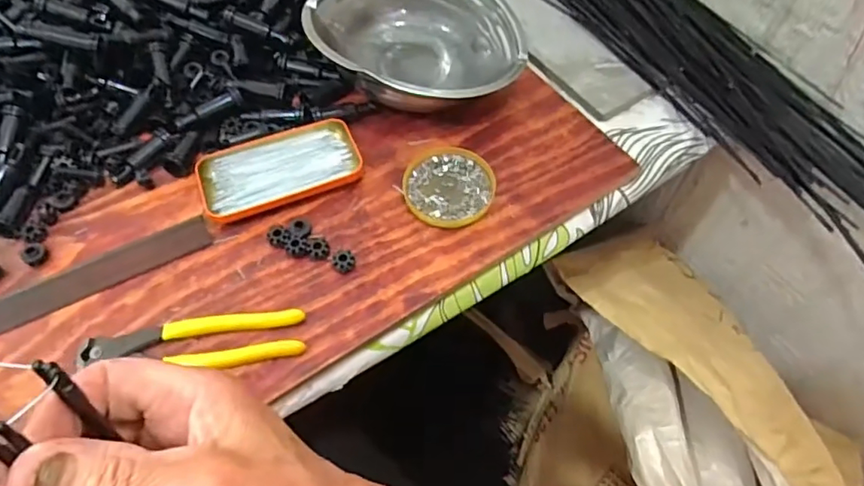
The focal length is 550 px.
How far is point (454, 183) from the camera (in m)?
0.506
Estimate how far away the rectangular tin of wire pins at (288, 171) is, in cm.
51.4
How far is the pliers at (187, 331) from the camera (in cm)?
42.6
